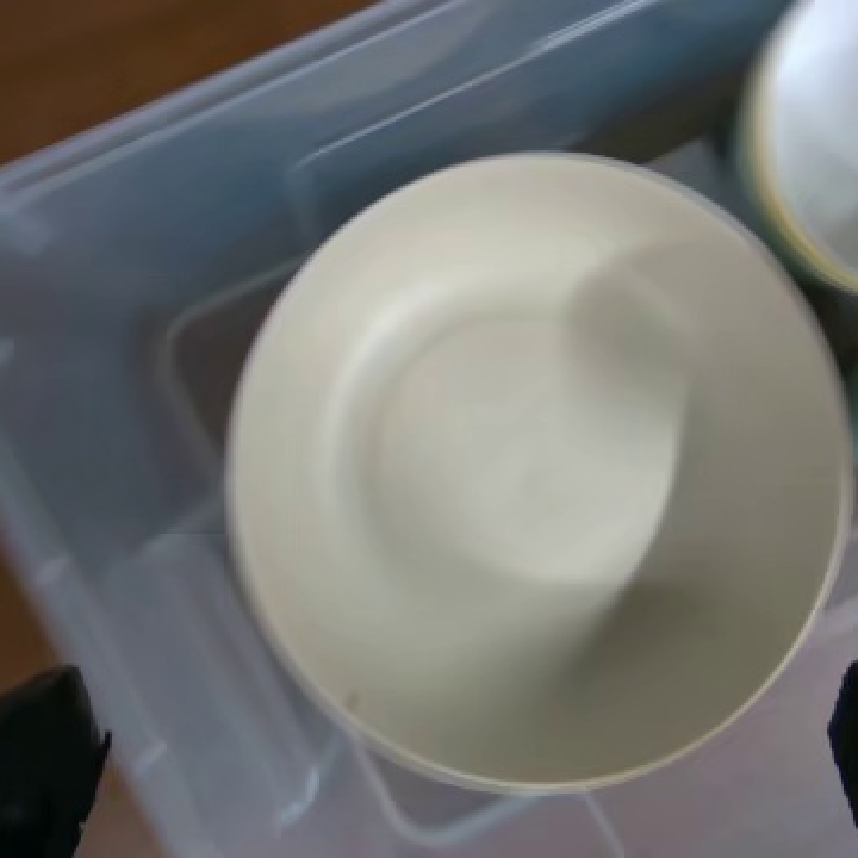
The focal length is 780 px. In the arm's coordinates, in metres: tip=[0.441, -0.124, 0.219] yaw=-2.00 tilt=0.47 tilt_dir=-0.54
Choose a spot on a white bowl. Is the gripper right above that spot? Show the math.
White bowl: pixel (544, 456)
Where the gripper would land: (443, 525)
Error right in the image ≈ 0.039 m
Error up in the image ≈ 0.026 m
Image right, in the arm's axes = (cos(yaw), sin(yaw)) = (cos(-2.00), sin(-2.00)) = (-0.416, -0.909)
Image up, in the arm's axes = (-sin(yaw), cos(yaw)) = (0.909, -0.416)
Move = error right × image right + error up × image up = 0.039 × (-0.416, -0.909) + 0.026 × (0.909, -0.416) = (0.007, -0.046) m
Goal = tip + move = (0.441, -0.124) + (0.007, -0.046) = (0.448, -0.170) m
Distance to move = √(0.007² + (-0.046)²) = 0.047 m
Lined up (within 0.02 m)? 0.047 ≥ 0.02, so no
